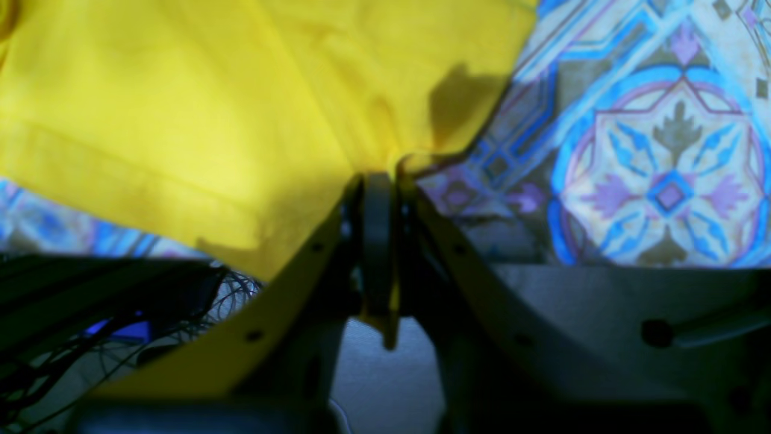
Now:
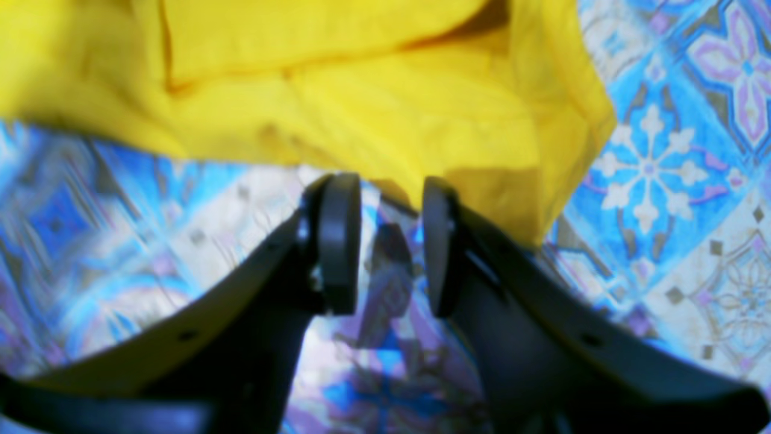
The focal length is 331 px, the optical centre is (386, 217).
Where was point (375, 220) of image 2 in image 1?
out of view
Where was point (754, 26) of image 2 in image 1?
out of view
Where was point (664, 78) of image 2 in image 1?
out of view
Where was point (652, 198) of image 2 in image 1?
out of view
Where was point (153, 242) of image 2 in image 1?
out of view
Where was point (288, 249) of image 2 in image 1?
on the gripper
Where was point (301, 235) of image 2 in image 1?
on the gripper
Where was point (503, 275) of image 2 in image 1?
on the gripper
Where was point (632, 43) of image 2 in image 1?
out of view
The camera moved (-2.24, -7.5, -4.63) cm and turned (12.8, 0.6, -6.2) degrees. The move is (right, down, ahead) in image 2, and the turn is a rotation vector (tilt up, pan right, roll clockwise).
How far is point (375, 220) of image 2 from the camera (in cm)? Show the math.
Same point in image 1: out of view, so can't triangulate
Depth by eye: about 17.3 cm
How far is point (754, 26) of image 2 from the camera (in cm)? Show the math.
Same point in image 1: out of view, so can't triangulate
Depth by eye: about 18.0 cm
